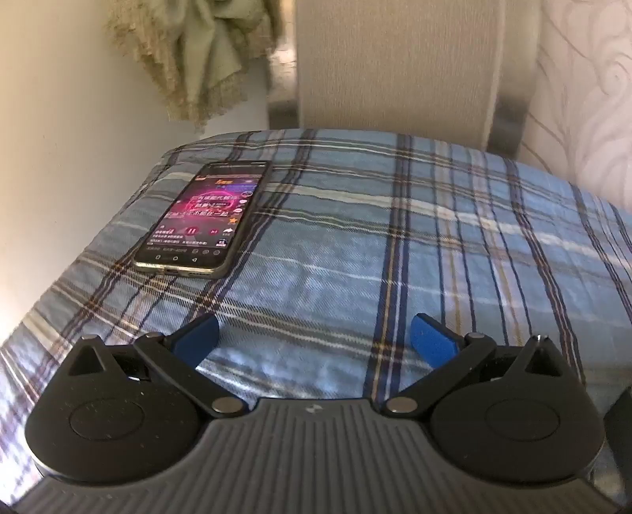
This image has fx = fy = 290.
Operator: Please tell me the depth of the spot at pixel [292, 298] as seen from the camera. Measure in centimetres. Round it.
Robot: 17
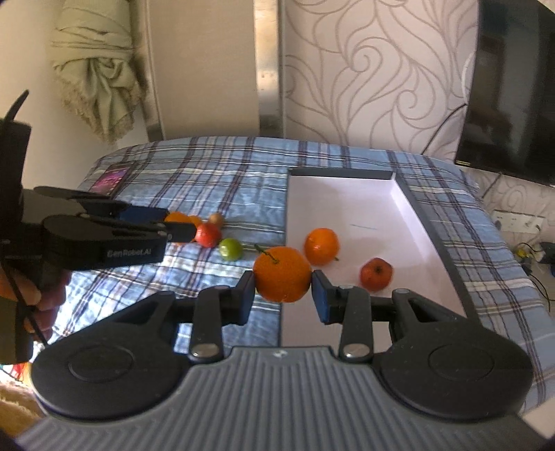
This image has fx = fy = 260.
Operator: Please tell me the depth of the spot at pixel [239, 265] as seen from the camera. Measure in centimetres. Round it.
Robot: 29
